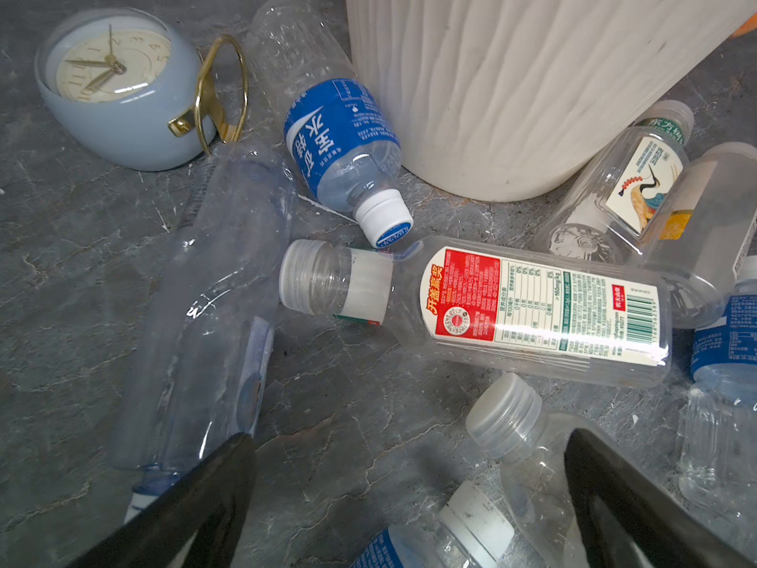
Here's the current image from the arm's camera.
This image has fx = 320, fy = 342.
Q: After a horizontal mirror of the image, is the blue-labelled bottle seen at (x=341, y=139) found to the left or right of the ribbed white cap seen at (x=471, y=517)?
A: Right
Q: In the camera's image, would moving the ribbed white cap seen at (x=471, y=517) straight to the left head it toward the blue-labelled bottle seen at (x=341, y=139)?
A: Yes
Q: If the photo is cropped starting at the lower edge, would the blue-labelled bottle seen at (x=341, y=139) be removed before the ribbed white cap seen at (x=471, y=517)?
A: No
